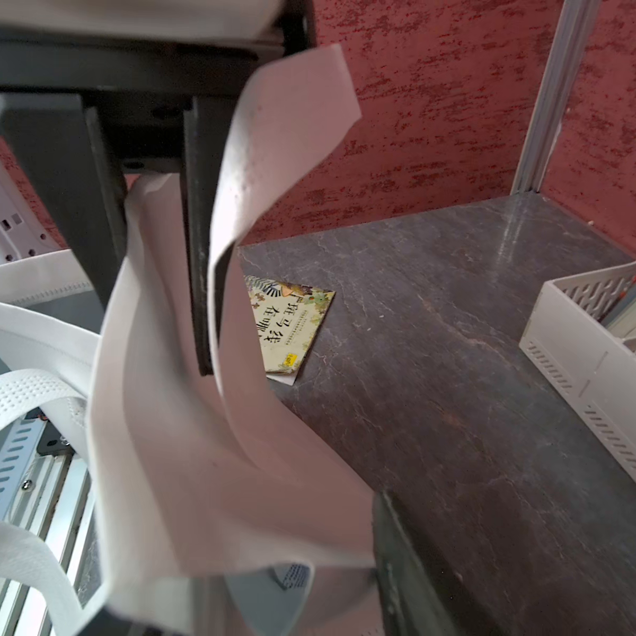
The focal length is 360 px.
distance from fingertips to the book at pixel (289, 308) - 418 mm
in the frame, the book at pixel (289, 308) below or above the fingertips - above
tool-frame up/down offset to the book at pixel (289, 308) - down: 136 mm
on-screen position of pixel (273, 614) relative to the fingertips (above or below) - below
